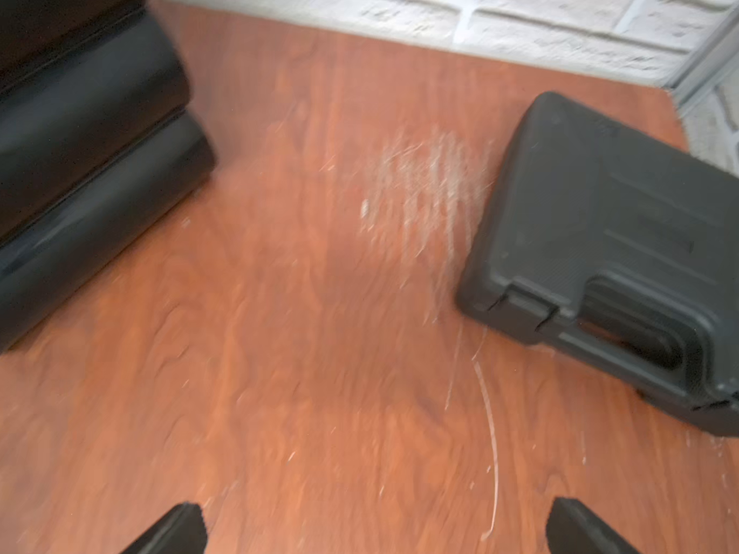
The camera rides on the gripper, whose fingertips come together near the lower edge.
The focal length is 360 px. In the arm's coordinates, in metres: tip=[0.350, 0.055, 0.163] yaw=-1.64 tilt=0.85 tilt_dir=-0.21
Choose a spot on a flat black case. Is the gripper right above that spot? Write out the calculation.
Flat black case: at (651, 262)
Where the gripper would land: (345, 494)
Gap right in the picture ≈ 0.210 m
Gap up in the picture ≈ 0.144 m
Picture right, in the arm's axes = (cos(yaw), sin(yaw)) = (cos(-1.64), sin(-1.64)) = (-0.069, -0.998)
Picture up, in the arm's axes = (-sin(yaw), cos(yaw)) = (0.998, -0.069)
Move = gap right · picture right + gap up · picture up = 0.210 · (-0.069, -0.998) + 0.144 · (0.998, -0.069) = (0.129, -0.220) m
Goal = tip + move = (0.350, 0.055) + (0.129, -0.220) = (0.479, -0.165) m
Length of the move = √(0.129² + (-0.220)²) = 0.255 m
Lined up (within 0.02 m)? 0.255 ≥ 0.02, so no
